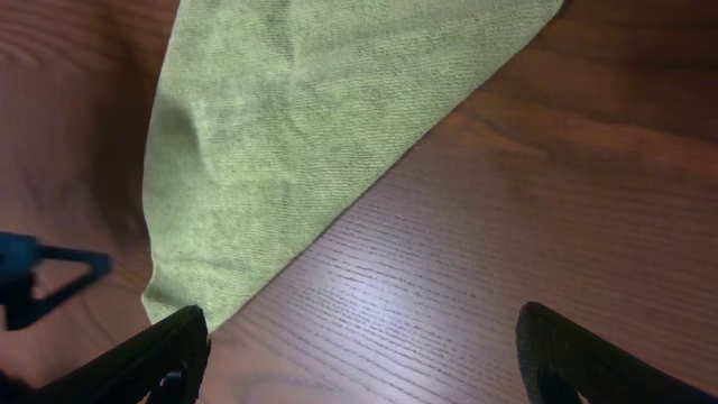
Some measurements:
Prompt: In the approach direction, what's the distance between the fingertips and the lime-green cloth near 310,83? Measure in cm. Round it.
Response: 17

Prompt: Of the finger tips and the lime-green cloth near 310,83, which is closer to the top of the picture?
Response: the lime-green cloth near 310,83

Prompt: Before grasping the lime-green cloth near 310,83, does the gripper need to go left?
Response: yes

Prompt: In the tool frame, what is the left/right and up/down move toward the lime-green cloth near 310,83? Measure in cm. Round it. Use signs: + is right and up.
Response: [-3, 4]

